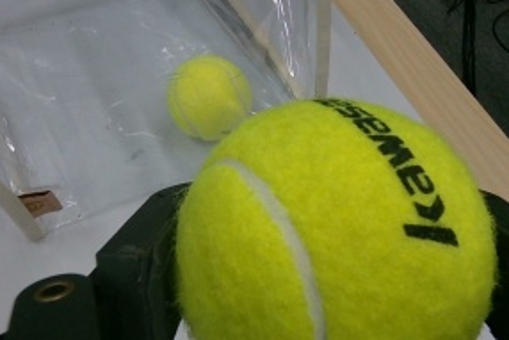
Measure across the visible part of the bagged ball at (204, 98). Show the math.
True size ≈ 6.2 cm
Edges: (176, 123), (238, 69)
Apparent size = √((238 - 176)² + (123 - 69)²) = 82 px
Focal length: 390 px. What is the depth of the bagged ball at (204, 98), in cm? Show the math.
Depth = focal length · true size / apparent size = 390 · 6.2 / 82 = 29.5 cm
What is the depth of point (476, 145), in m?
0.41
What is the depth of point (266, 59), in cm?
38.3
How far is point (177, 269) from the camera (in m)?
0.08
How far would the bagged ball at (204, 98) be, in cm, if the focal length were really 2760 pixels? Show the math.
Depth = focal length · true size / apparent size = 2760 · 6.2 / 82 = 208.7 cm
